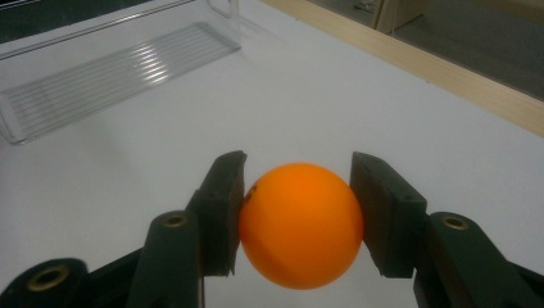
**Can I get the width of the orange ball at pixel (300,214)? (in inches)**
1.4

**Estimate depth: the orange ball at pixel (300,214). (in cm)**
7.5

